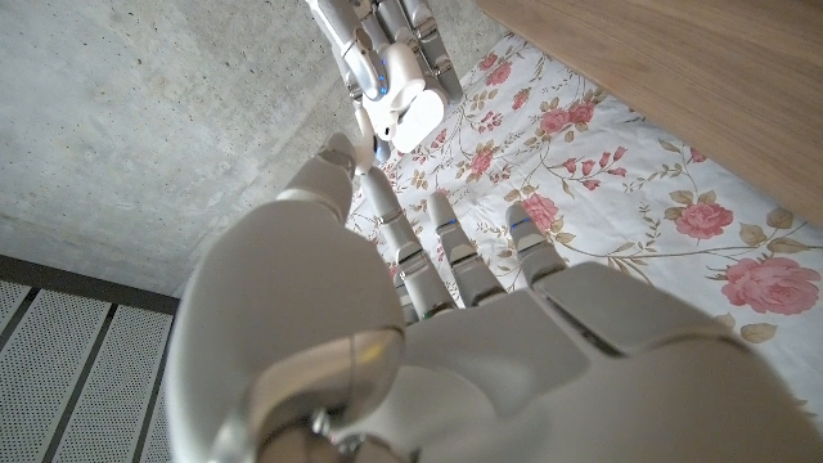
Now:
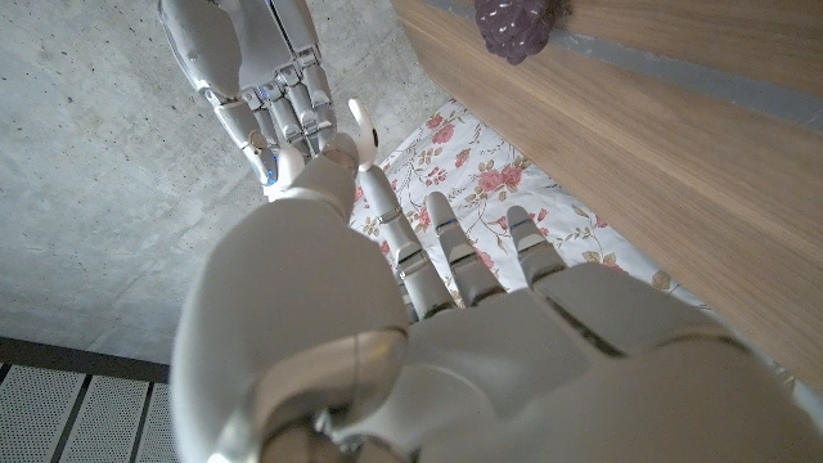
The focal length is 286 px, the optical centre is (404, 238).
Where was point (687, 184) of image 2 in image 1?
out of view
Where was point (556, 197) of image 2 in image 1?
[637, 132]
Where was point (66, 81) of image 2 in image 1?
[135, 43]
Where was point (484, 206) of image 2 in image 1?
[546, 149]
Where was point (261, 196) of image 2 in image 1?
[310, 153]
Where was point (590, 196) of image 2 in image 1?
[689, 123]
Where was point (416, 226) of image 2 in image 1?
[467, 176]
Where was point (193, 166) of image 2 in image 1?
[248, 124]
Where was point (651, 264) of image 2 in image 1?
[767, 200]
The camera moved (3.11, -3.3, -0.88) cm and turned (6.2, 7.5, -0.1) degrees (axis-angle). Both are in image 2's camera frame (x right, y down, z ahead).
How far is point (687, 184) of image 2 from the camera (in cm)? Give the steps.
Match in image 1: out of view, so can't triangulate
Depth by eye ≈ 25.4 cm
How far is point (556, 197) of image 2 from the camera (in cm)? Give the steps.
Match in image 1: (637, 132)
Lens distortion: small, but non-square pixels can throw off triangulation
Depth by eye ≈ 51.5 cm
